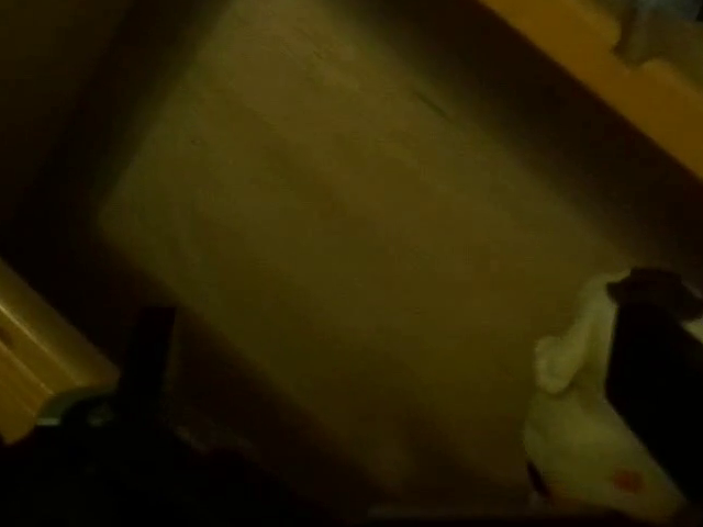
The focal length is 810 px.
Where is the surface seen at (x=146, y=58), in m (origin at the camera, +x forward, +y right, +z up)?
(0.338, -0.089, 0.089)

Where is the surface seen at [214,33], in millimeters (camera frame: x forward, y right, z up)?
(324, -56, 95)

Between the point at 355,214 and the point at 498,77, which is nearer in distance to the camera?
the point at 498,77

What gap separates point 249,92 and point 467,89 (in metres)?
0.089

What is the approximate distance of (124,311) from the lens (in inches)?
15.62

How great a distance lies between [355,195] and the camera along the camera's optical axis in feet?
1.096

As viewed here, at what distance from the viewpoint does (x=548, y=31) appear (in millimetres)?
168

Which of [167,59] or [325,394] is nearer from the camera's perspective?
[167,59]

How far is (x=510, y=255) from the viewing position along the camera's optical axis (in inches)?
12.70

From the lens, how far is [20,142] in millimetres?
330

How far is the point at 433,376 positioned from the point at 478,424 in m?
0.027

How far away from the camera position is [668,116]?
16.7cm

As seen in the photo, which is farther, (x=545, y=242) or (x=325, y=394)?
(x=325, y=394)

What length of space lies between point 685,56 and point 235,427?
29.1 cm

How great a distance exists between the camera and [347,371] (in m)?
0.367

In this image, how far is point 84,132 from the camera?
36.3 centimetres

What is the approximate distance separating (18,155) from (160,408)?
25.3 cm
